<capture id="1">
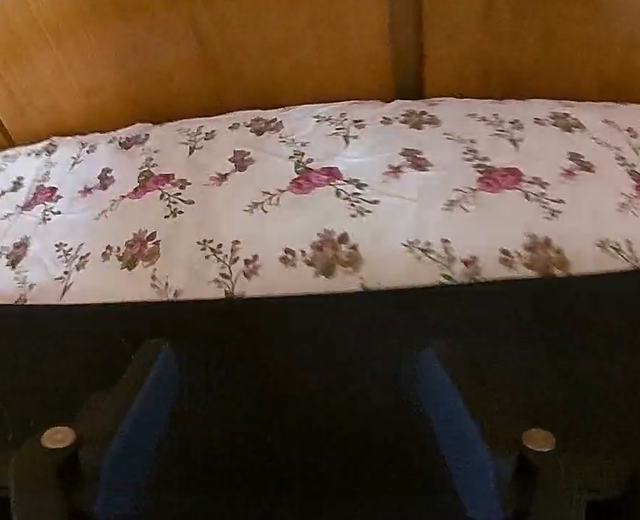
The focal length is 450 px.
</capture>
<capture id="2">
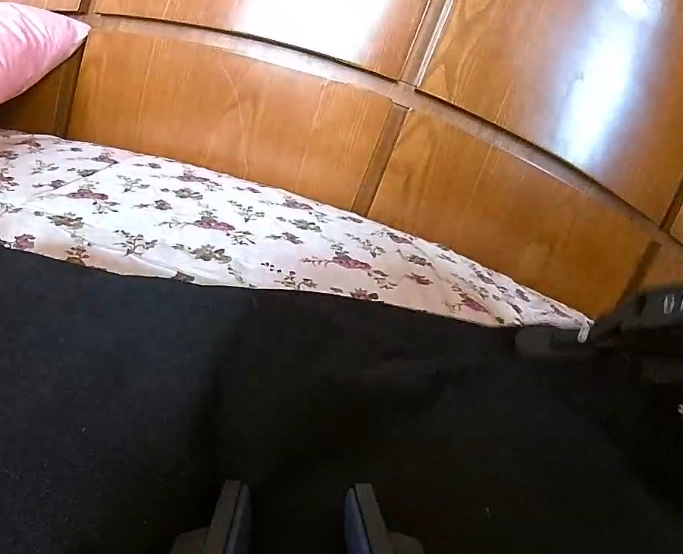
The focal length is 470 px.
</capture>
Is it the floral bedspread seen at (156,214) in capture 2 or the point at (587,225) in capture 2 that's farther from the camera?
The point at (587,225) in capture 2.
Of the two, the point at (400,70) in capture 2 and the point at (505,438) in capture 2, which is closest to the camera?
The point at (505,438) in capture 2 is nearer.
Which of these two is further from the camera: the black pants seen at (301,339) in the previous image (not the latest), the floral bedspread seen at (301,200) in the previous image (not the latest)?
The floral bedspread, I'd say.
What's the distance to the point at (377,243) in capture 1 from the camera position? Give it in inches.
The point at (377,243) in capture 1 sits about 9.2 in away.
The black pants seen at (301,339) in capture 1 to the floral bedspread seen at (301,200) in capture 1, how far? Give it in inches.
It comes to 4.0 in.
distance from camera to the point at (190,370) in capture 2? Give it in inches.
That's 5.5 in.
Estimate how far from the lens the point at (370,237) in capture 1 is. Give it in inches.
Maybe 9.3 in.
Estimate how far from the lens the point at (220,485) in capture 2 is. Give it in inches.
The point at (220,485) in capture 2 sits about 4.4 in away.
